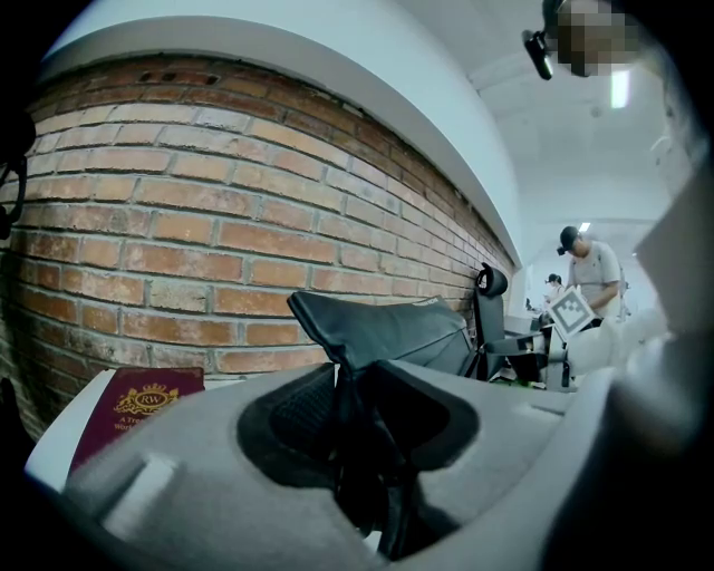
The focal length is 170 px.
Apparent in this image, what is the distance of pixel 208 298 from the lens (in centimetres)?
23.3

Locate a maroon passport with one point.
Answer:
[135,406]

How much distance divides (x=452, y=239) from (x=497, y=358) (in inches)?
27.25

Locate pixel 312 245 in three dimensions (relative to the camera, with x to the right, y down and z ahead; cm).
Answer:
(-9.1, -7.7, 33.7)

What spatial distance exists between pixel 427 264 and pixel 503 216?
74.3cm

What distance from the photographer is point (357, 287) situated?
408 millimetres

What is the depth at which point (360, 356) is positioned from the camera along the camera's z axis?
10.2cm

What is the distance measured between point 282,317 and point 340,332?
0.25 m

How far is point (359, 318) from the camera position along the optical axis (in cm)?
12.2

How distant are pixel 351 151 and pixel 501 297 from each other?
1198mm

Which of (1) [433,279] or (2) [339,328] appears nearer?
(2) [339,328]

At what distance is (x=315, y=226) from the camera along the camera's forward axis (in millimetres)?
336

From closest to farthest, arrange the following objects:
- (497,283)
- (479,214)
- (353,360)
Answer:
1. (353,360)
2. (497,283)
3. (479,214)

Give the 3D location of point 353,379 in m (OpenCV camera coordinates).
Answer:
(-0.003, 0.059, 0.094)

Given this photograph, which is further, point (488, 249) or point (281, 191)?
point (488, 249)

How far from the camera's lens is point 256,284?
0.920 feet

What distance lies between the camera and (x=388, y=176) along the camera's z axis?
0.44 m

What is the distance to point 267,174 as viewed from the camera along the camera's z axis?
0.882 feet
